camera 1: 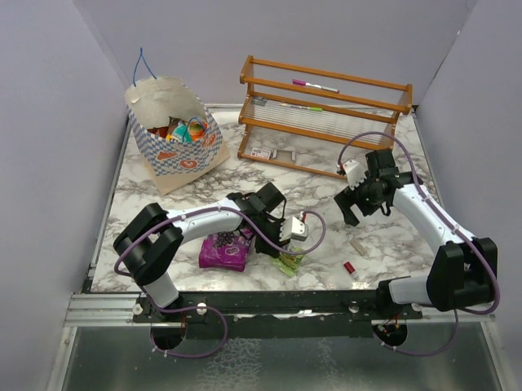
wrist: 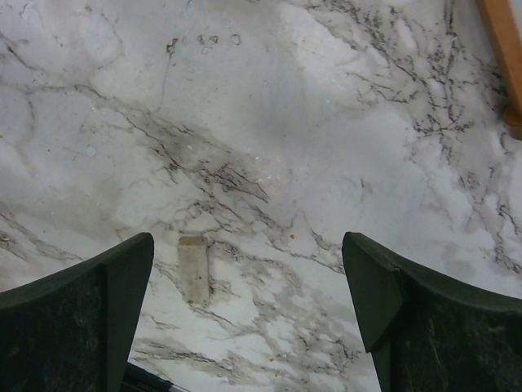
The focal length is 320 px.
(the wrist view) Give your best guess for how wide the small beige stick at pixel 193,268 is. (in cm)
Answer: Approx. 2.2 cm.
